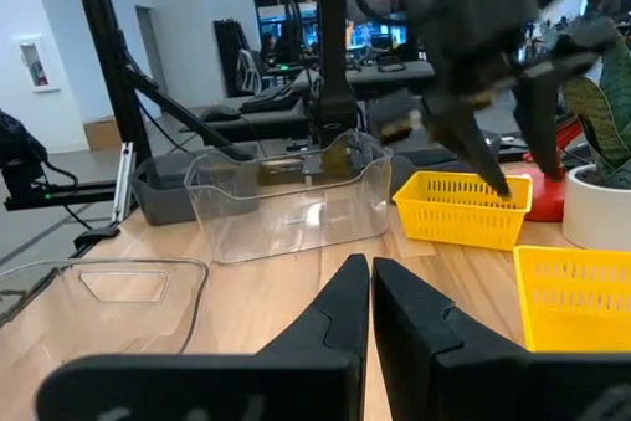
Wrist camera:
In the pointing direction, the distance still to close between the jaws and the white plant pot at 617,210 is 292 millimeters.
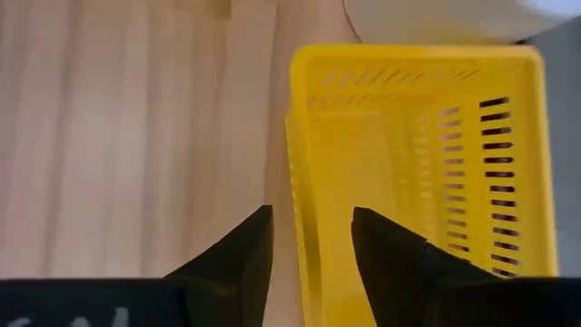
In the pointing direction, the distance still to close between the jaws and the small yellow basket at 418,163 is 59 millimeters.
